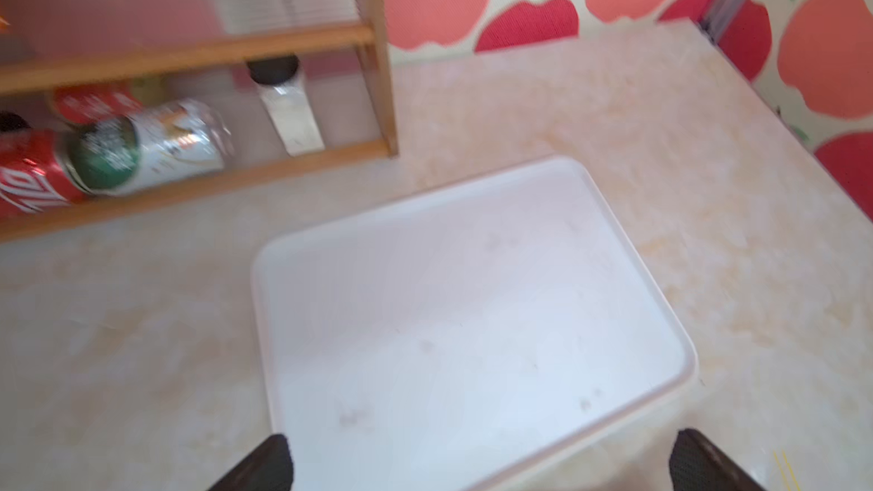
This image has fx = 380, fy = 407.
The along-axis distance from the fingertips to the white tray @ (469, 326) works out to 22.4 cm.
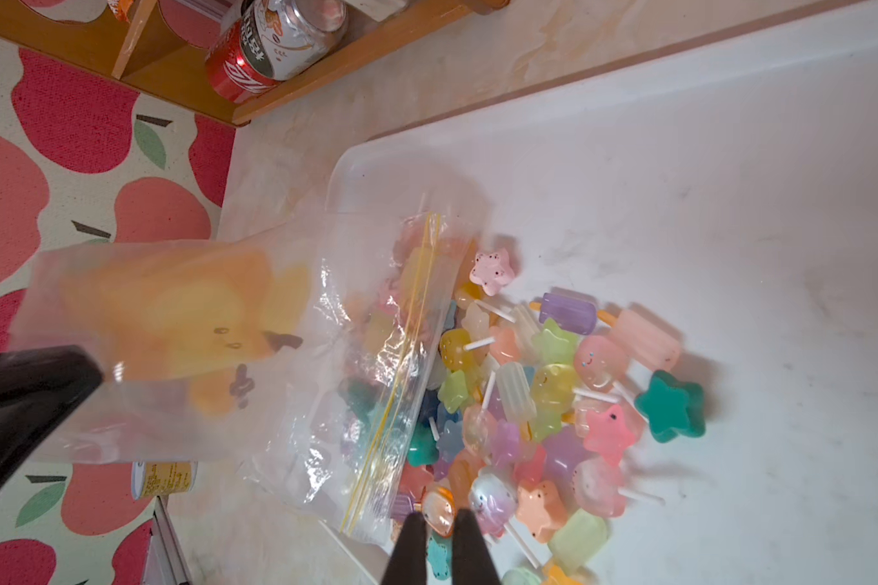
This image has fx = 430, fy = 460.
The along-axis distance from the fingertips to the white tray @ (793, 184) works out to 8.5 cm.
